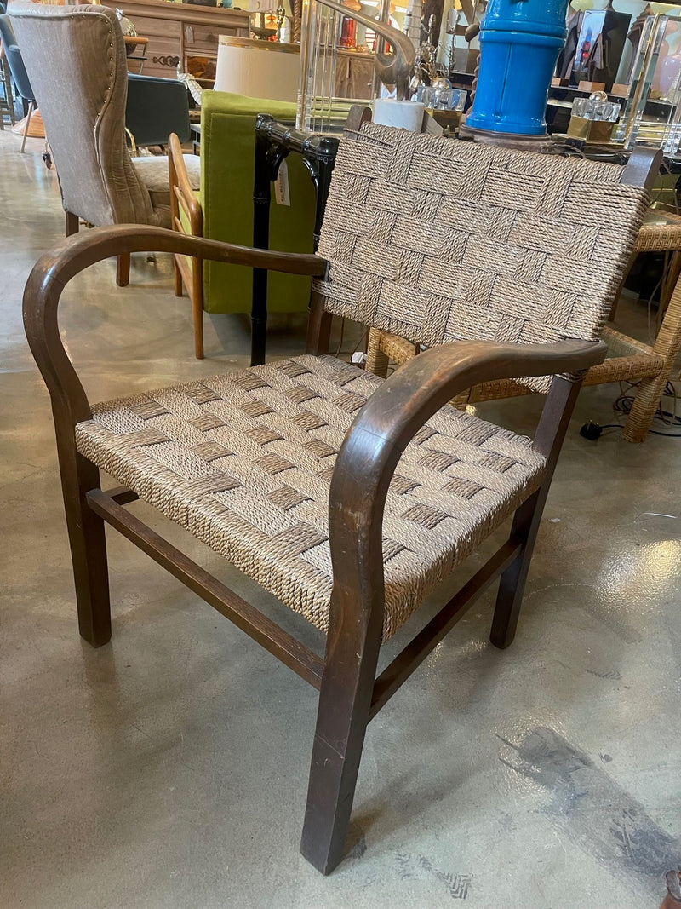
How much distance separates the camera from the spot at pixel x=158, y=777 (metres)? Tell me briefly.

The spot at pixel x=158, y=777 sits about 1.32 m away.

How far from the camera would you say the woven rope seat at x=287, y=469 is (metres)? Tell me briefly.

1.25 m.

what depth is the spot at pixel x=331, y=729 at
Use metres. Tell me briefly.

1.12 m.

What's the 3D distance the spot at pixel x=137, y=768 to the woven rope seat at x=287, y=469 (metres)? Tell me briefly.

About 0.48 m, straight-line.

